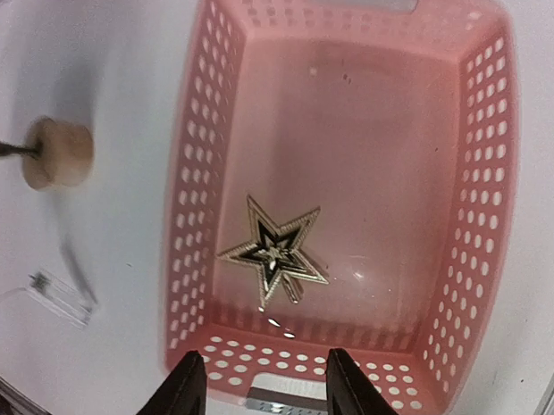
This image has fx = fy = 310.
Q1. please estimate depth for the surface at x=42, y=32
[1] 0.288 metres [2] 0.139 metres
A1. 1

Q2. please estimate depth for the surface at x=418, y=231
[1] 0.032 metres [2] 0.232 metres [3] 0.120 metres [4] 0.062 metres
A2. 2

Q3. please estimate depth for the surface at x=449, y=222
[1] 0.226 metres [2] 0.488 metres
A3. 1

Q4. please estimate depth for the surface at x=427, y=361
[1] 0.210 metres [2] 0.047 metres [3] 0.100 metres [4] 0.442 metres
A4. 1

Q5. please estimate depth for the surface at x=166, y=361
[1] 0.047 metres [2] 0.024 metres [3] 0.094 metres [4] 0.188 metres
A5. 4

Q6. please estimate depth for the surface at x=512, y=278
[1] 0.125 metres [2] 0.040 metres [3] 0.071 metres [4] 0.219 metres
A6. 4

